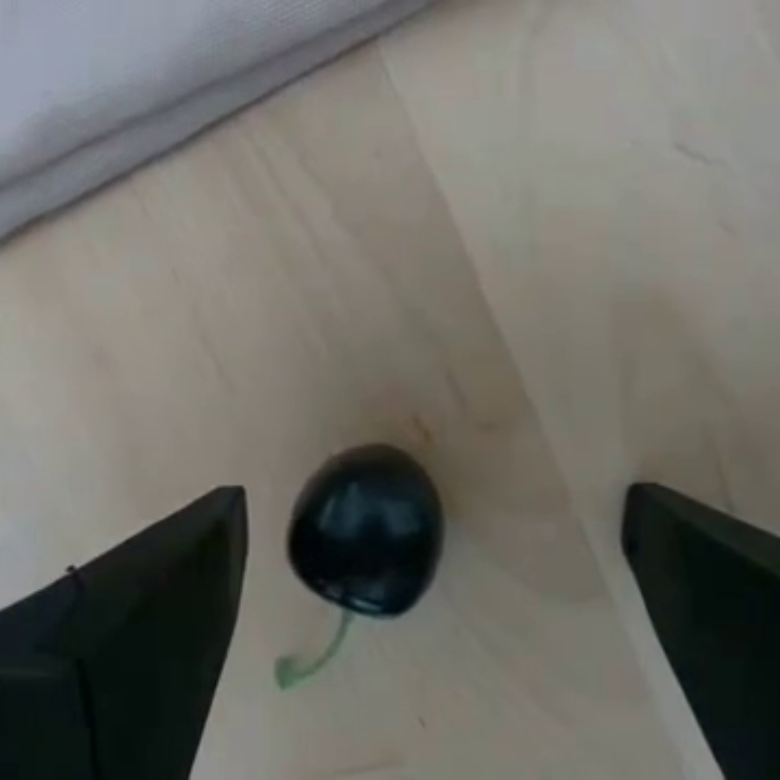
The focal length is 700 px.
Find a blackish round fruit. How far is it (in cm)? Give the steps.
Position in the image: (367, 529)
Edge pixels: (289, 562), (433, 574)
Apparent size = sqrt((433 - 289)**2 + (574 - 562)**2) = 144 px
Real size ~ 2.1 cm
Depth = focal length * real size / apparent size = 700 * 2.1 / 144 = 10.2 cm
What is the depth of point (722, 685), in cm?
8.2
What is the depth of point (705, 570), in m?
0.08
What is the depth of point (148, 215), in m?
0.11
